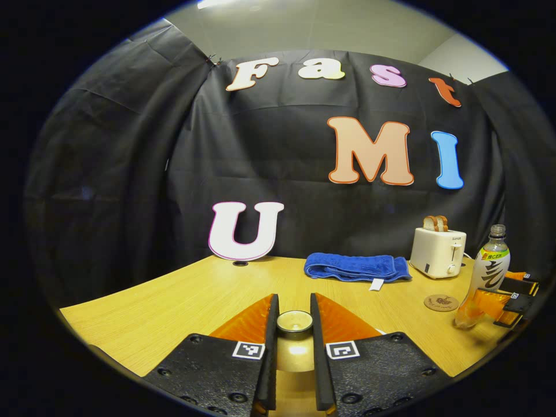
Quick one: depth of the spot at column 294, row 322, in meters? Round it. Digits only. 0.10
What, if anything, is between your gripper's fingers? A round-topped, pale container
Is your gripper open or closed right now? Partly open
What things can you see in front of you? Table, towel, toaster with bread, bottle, coaster, round-topped container, decorative letters, black curtains
How far is the folded blue towel at column 356, row 268 from where the picture was taken, in meters? Round it. Digits only. 0.51
What distance separates the wooden table at column 169, row 313 from the camera, in meters? Round it. Digits only. 0.24
